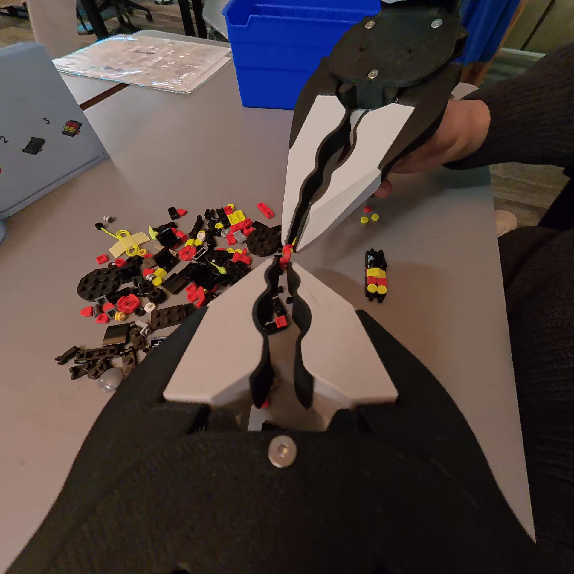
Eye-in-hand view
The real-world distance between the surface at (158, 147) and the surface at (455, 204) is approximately 38.0 centimeters.
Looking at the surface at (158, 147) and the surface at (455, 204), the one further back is the surface at (158, 147).
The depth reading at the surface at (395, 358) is 7.6 centimeters.
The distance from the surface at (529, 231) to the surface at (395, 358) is 30.7 centimeters.
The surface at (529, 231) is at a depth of 26.2 centimeters.
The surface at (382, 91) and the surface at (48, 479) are 30.3 centimeters apart.
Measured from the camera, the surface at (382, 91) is 14.7 centimeters away.
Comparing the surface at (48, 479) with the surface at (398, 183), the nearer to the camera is the surface at (48, 479).
